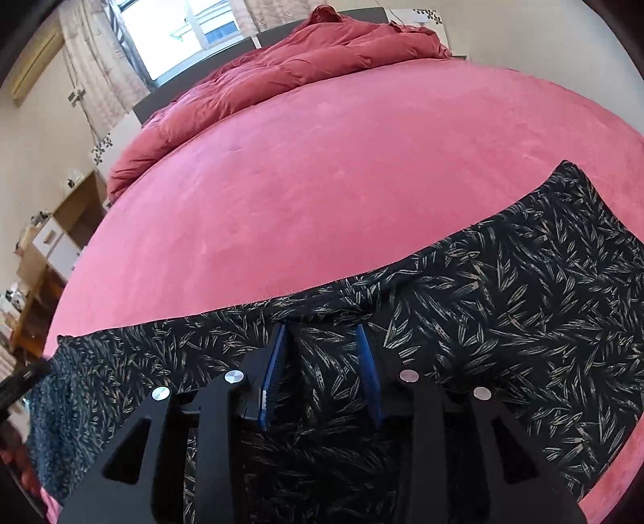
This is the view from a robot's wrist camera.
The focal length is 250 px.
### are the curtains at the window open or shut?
open

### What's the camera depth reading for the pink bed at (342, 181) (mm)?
The distance from the camera to the pink bed at (342, 181) comes out to 210 millimeters.

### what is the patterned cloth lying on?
a pink bed

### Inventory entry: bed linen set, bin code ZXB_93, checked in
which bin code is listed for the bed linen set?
ZXB_93

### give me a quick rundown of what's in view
Two black grippers are at a dark cloth with a pale leaf pattern, spread on a bed with a pink cover. A red quilt is bunched up at the far end of the bed. Behind it are a window with light curtains and, on the left, a wooden desk with a white drawer.

